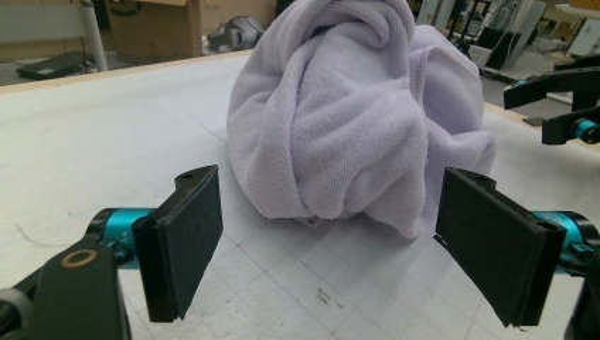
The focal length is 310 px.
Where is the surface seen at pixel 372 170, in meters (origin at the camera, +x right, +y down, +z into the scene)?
(0.037, 0.000, 0.159)

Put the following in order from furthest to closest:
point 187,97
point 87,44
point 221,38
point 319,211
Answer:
point 221,38 > point 87,44 > point 187,97 > point 319,211

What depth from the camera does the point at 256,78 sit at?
0.232 metres

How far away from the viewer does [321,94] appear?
0.535 ft

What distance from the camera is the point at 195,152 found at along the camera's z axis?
0.821 ft

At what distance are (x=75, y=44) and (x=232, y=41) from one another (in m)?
1.018

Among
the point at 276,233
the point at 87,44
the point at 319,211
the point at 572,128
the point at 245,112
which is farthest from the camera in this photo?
the point at 87,44

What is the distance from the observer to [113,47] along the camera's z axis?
7.007ft

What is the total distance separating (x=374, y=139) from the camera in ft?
0.497

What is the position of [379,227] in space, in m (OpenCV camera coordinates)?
(0.053, 0.038, 0.206)

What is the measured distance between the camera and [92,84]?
0.328 metres

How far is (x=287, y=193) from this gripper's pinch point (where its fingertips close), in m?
0.050

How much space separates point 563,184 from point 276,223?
27.4cm

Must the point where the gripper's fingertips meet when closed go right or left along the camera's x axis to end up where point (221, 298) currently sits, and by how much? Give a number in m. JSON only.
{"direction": "left", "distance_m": 0.049}

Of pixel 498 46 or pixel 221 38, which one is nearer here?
pixel 221 38

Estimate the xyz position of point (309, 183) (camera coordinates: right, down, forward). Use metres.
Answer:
(0.005, 0.007, 0.160)

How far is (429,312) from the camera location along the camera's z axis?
0.160 m

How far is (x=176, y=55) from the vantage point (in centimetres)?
209.9

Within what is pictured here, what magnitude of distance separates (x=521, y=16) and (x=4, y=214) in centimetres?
365.4

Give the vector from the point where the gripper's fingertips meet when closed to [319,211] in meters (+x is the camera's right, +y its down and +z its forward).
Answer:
(0.000, 0.015, 0.050)

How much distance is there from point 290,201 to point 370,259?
0.063 metres

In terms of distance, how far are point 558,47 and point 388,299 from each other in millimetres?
5120

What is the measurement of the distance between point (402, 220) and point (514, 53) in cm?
362.6

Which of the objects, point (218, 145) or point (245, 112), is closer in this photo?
point (245, 112)

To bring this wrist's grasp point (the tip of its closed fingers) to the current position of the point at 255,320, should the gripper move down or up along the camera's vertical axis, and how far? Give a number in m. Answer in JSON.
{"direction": "down", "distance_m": 0.064}

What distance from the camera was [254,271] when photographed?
0.549ft

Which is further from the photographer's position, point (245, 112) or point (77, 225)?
point (245, 112)
